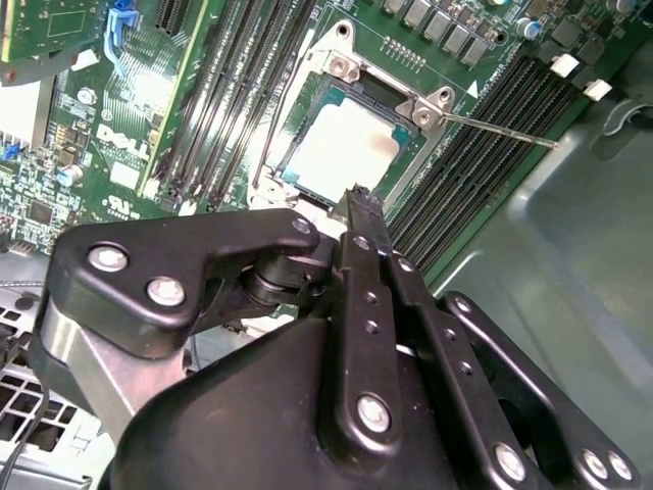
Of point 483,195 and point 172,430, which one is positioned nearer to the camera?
point 172,430

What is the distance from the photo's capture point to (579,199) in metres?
0.18

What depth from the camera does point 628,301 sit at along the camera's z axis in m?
0.14

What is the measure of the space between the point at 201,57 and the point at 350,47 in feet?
0.21

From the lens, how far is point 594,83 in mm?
170

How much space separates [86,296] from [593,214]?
19.0 cm

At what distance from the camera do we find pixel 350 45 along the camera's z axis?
17.7 centimetres

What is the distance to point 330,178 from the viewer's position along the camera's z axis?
204mm

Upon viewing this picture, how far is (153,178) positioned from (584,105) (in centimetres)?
20.8

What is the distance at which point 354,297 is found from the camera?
9.1cm

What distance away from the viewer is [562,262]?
174 millimetres

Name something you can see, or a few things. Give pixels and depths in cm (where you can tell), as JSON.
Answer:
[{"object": "thin locking lever", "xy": [506, 131]}, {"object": "cpu", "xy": [342, 151], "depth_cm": 19.6}]

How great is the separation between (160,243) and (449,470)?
68mm

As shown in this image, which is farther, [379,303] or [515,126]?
[515,126]

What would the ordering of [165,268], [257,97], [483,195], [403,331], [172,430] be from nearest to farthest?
1. [172,430]
2. [165,268]
3. [403,331]
4. [257,97]
5. [483,195]

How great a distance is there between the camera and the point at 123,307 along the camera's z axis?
0.210ft

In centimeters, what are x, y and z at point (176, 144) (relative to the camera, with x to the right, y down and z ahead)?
(-7.3, -4.8, 19.7)

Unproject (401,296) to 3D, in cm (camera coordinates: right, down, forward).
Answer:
(2.1, 1.5, 10.9)
